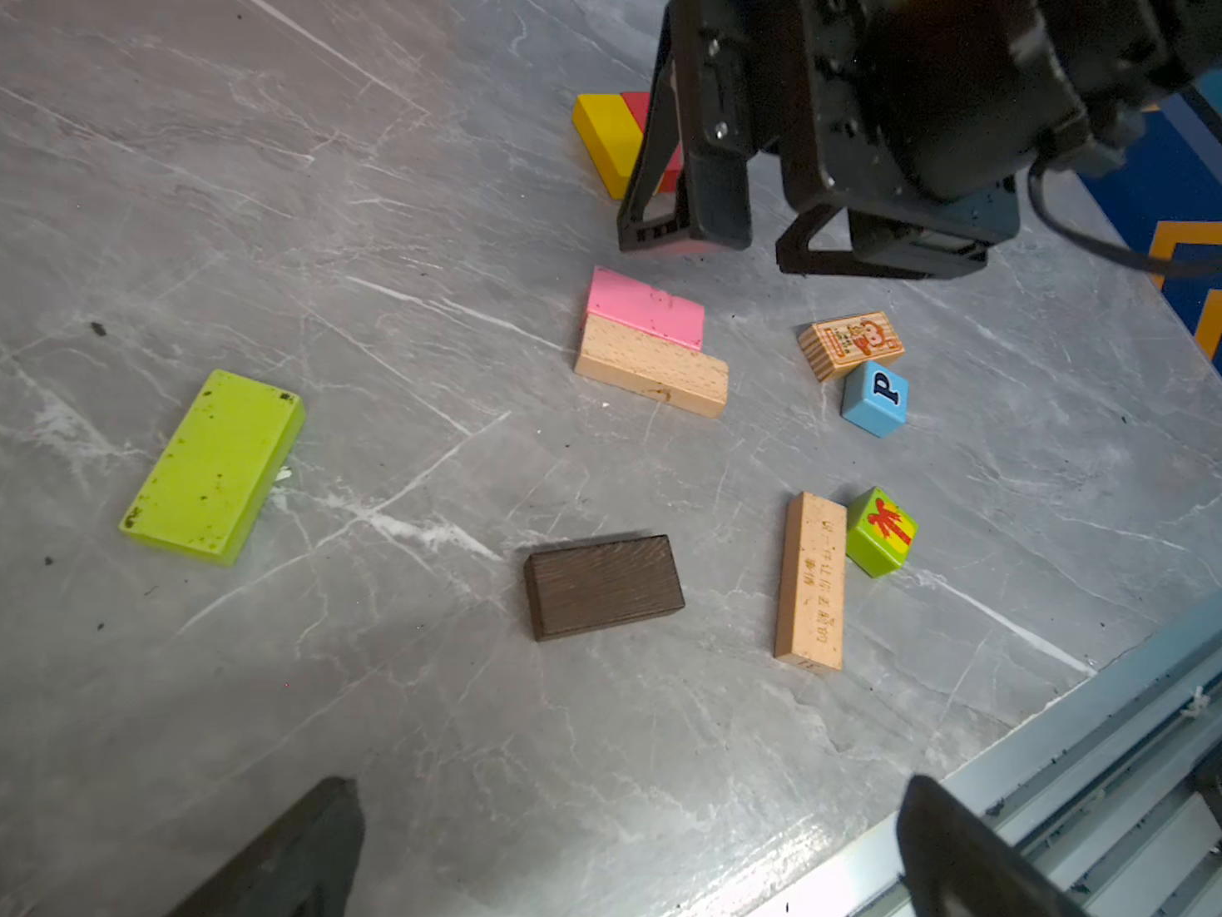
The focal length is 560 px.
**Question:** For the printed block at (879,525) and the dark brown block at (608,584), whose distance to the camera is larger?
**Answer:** The printed block

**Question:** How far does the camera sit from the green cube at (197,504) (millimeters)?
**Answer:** Approximately 184 mm

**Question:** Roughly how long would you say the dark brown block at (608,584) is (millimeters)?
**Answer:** Approximately 60 mm

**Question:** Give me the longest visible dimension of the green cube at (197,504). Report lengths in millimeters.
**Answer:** Approximately 61 mm

